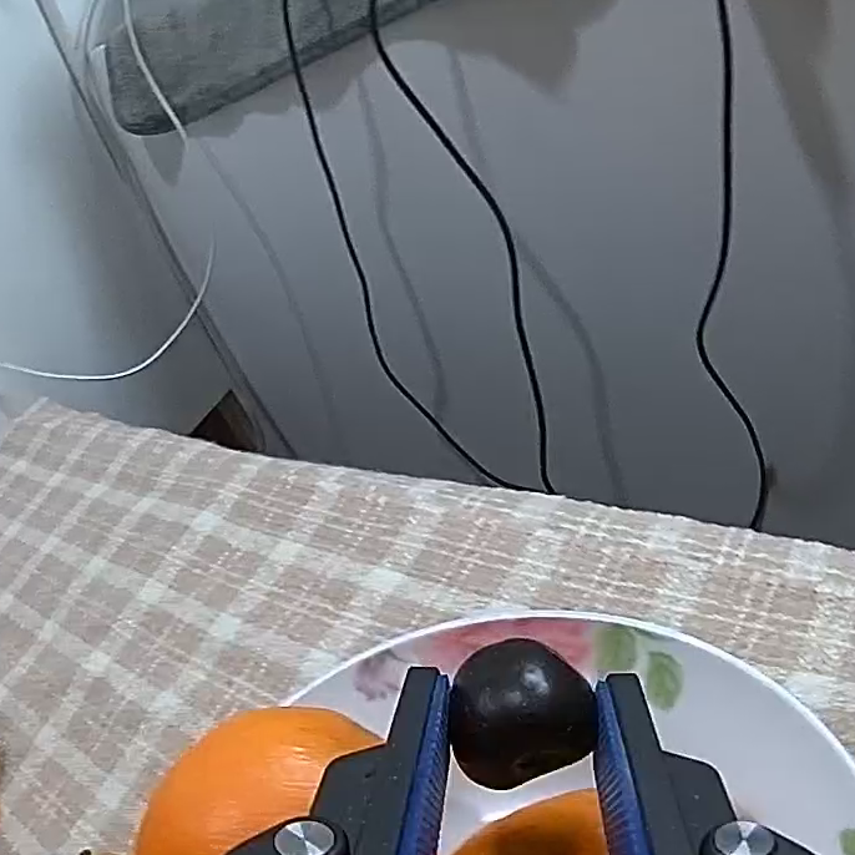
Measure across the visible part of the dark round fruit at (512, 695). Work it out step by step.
Real size ≈ 2.3 cm
Opposite edges: (491, 643), (545, 776)
Size in pixels = √((545 - 491)² + (776 - 643)²) = 144 px
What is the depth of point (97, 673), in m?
0.27
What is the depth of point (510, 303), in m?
0.45
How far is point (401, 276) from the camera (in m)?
0.47
